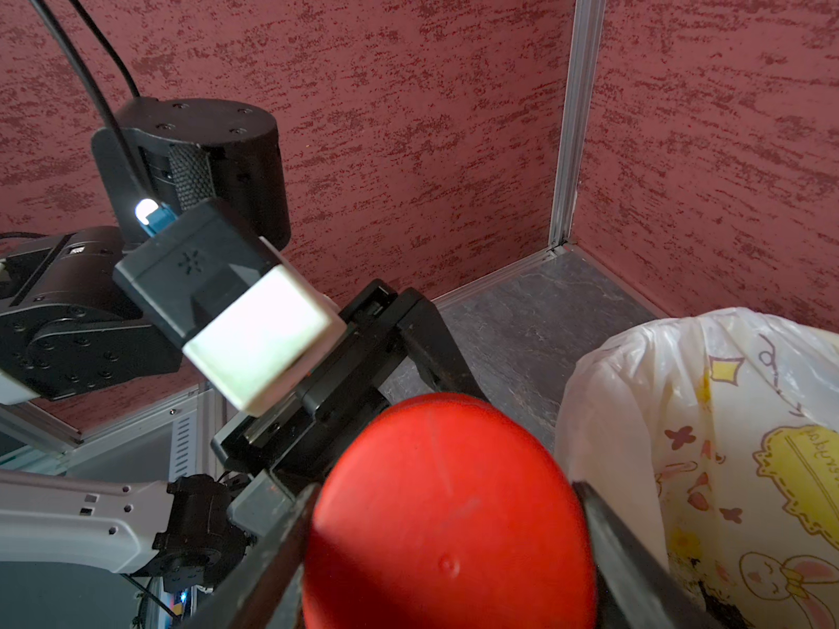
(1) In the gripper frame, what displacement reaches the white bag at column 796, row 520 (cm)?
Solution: 26.7 centimeters right, then 16.6 centimeters down, then 11.2 centimeters forward
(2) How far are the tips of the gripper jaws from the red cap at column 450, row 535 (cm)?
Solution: 2.0 centimeters
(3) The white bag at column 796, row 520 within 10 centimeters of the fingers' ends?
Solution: No
